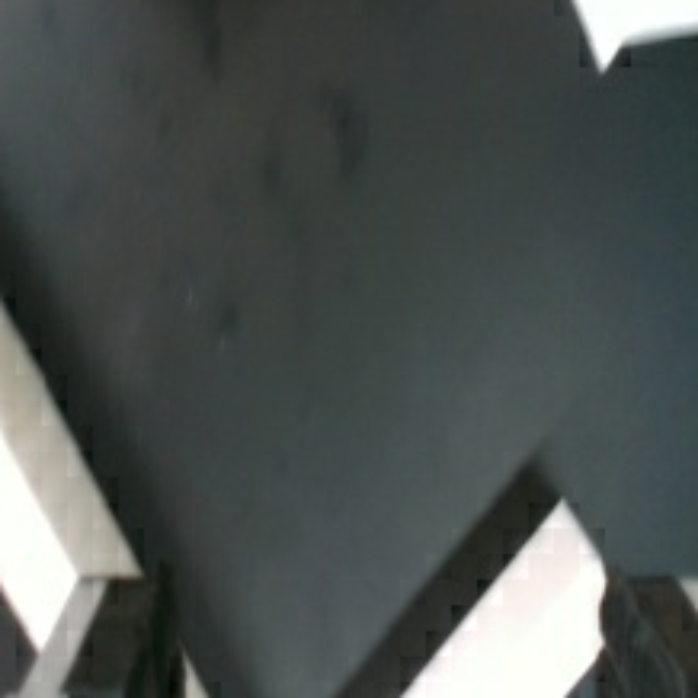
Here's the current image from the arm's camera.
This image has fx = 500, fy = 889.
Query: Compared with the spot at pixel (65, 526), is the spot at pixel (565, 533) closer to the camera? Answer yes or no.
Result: no
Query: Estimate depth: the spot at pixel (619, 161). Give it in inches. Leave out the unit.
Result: 8.0
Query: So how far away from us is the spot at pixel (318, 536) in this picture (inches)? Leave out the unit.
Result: 8.4
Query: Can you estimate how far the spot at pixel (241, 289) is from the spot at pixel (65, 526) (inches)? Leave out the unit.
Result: 3.1
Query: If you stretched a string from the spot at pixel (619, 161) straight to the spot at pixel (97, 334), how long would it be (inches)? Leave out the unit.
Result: 8.2
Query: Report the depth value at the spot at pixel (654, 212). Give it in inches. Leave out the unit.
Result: 8.1
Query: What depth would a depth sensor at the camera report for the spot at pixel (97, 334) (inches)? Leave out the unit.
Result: 7.6
